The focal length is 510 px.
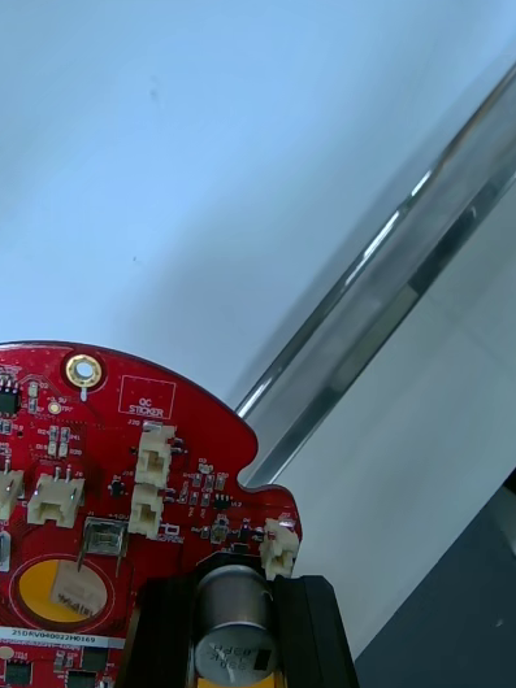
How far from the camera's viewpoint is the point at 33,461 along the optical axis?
0.102 m

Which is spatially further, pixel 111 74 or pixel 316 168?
pixel 316 168

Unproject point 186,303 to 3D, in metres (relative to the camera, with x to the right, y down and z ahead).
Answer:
(-0.032, -0.018, 0.231)

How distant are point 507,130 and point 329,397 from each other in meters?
0.149

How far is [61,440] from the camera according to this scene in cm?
10.1

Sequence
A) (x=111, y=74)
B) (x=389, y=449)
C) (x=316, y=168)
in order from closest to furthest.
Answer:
(x=111, y=74)
(x=316, y=168)
(x=389, y=449)

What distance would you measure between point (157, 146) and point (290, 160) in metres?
0.058

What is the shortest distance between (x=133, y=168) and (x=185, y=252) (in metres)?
0.041

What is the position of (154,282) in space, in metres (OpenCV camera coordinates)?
(-0.046, -0.027, 0.226)

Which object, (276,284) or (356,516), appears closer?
(276,284)

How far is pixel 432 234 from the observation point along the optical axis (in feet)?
0.819

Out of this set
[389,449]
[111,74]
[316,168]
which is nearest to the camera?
[111,74]

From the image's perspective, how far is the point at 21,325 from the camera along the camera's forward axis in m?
0.217

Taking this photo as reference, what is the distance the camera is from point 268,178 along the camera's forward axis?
8.99 inches

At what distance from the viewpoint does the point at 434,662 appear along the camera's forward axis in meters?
0.313

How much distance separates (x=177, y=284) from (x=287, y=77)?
102mm

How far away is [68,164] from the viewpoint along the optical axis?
20.9cm

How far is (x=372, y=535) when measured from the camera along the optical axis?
0.281 metres

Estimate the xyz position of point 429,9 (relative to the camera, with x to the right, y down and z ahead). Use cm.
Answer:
(7.6, -14.8, 22.9)

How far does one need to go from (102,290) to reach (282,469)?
0.124 m

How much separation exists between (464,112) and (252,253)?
0.395 feet

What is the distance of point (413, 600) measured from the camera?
30.1cm
